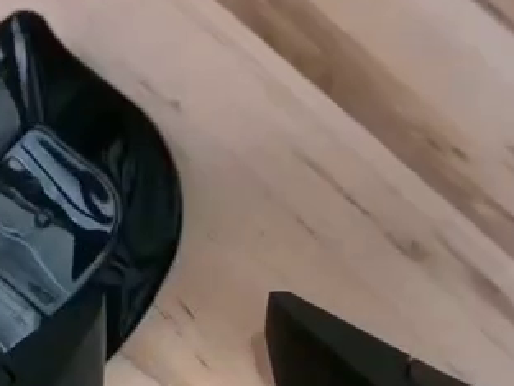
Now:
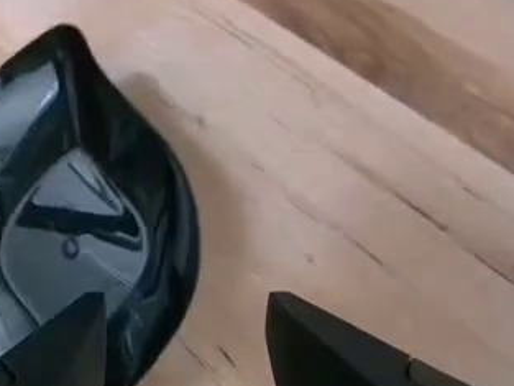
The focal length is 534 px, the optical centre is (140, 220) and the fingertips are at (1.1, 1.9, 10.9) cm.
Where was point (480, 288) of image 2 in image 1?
[386, 259]
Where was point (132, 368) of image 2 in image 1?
[119, 335]
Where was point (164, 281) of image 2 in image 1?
[141, 254]
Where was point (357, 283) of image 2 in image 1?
[297, 252]
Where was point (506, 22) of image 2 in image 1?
[424, 57]
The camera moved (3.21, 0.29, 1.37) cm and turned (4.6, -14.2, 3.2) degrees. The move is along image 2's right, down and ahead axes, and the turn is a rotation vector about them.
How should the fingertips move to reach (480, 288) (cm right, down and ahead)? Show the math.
Same point in image 1: (386, 259)
Lens distortion: small
Without the rotation = (386, 259) rotated by (-4.6, 14.2, -3.2) degrees = (578, 293)
Shift in x = 578 - 480 = 98 px
Pixels from centre = 578 - 140 = 438 px
Depth = (focal length × move right - pixels from centre × move ahead) / shift = (534 × 3.21 - 438 × 1.37) / 98 = (1714.14 - 600.06) / 98 = 1114.08 / 98 = 11.4 cm
Right of the camera = (x - centre x) × depth / focal length = (480 - 140) × 11.4 / 534 = 7.3 cm
Down from the camera = (y - centre y) × depth / focal length = (288 - 220) × 11.4 / 534 = 1.5 cm
From the fingertips = (right, down, depth) - fingertips = (7.3, 1.5, 11.4) - (1.1, 1.9, 10.9) = (6.2, -0.4, 0.5) cm
Between the fingers? no
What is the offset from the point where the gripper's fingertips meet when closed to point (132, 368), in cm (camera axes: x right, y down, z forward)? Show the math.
Same point in image 1: (119, 335)
Lens distortion: small
Without the rotation = (119, 335) rotated by (-4.6, 14.2, -3.2) degrees = (262, 381)
Shift in x = 262 - 132 = 130 px
Pixels from centre = 262 - 140 = 122 px
Depth = (focal length × move right - pixels from centre × move ahead) / shift = (534 × 3.21 - 122 × 1.37) / 130 = (1714.14 - 167.14) / 130 = 1547 / 130 = 11.9 cm
Right of the camera = (x - centre x) × depth / focal length = (132 - 140) × 11.9 / 534 = -0.2 cm
Down from the camera = (y - centre y) × depth / focal length = (368 - 220) × 11.9 / 534 = 3.3 cm
From the fingertips = (right, down, depth) - fingertips = (-0.2, 3.3, 11.9) - (1.1, 1.9, 10.9) = (-1.3, 1.4, 1.0) cm
Between the fingers? maybe
